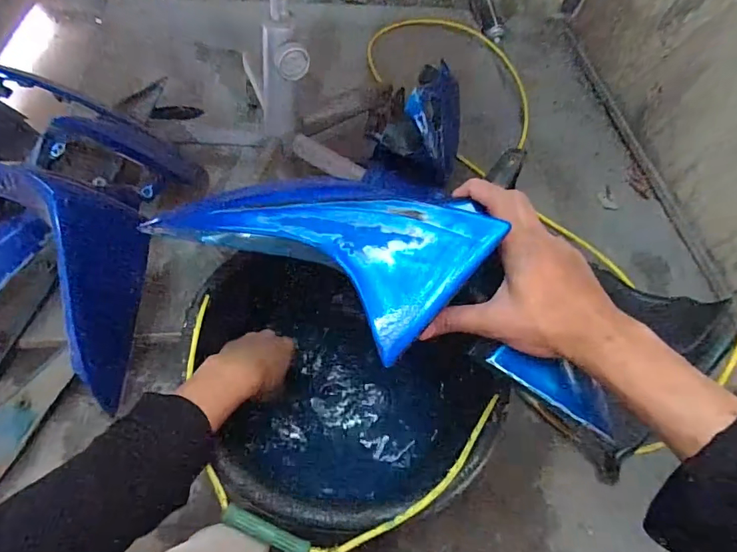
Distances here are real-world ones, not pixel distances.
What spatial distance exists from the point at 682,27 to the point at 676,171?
306mm

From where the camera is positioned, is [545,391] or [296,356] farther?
[296,356]

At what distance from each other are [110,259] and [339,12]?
3.475 feet

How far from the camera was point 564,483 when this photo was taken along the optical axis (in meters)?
0.672

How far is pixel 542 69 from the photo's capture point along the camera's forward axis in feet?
4.219

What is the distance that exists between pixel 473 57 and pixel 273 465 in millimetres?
1112

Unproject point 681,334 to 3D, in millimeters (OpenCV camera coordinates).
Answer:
(464, 88, 717)

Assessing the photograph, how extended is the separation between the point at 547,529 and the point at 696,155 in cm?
77.7

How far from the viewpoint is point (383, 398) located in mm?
565

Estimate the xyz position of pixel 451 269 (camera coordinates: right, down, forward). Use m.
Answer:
(0.059, -0.005, 0.338)

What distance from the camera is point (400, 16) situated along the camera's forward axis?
53.02 inches

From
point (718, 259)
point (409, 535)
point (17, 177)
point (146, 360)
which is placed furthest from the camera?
point (718, 259)

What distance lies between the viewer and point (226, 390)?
405 millimetres

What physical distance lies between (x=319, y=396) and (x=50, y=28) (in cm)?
127.7

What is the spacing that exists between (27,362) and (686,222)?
1218 millimetres

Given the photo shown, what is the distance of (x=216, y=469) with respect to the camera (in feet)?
1.261

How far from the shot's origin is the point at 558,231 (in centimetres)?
84.8

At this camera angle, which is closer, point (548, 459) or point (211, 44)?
point (548, 459)

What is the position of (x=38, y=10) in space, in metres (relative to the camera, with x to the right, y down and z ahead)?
(-0.866, -0.698, 1.148)

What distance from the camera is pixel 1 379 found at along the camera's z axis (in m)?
0.643

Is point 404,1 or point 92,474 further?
point 404,1

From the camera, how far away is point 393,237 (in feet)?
1.174

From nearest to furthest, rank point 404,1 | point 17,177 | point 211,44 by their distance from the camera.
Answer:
point 17,177, point 211,44, point 404,1
